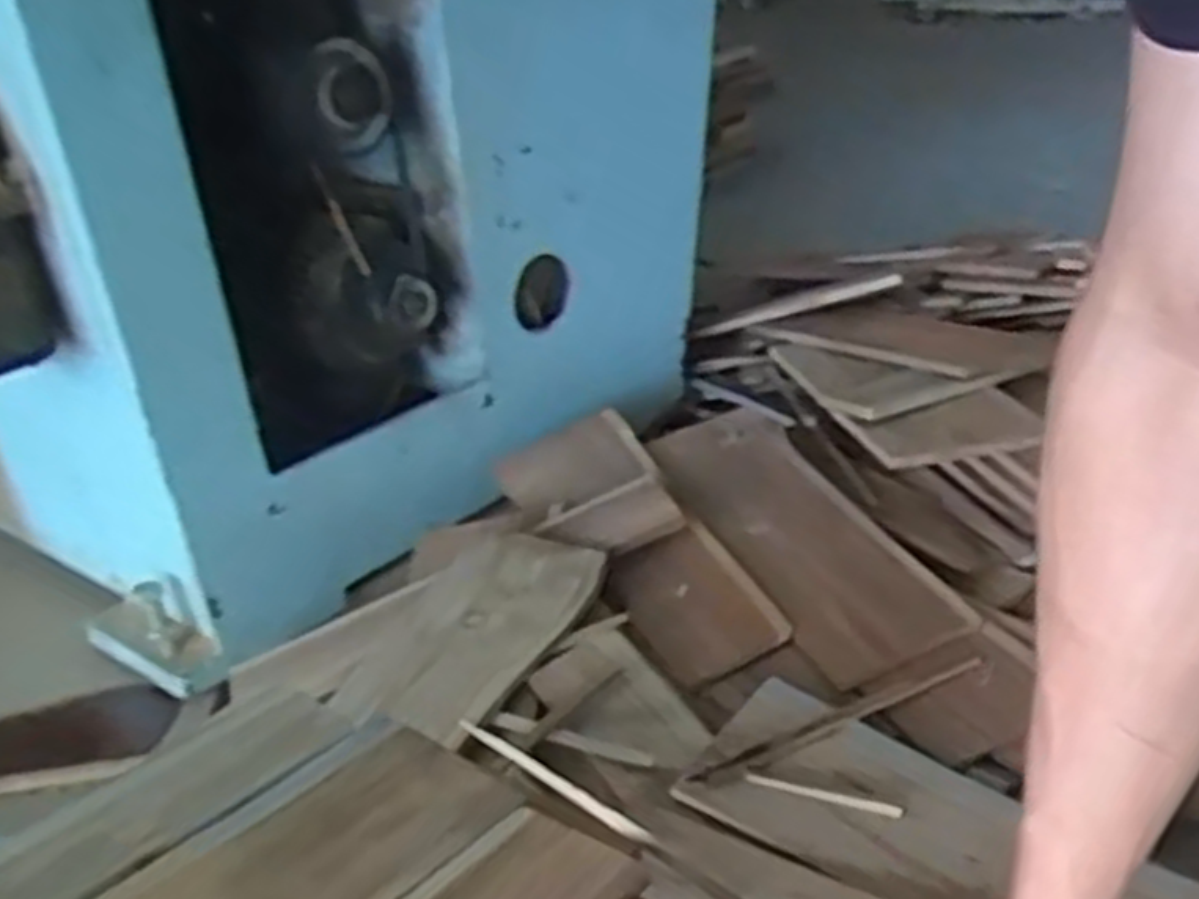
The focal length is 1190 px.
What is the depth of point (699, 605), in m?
1.188
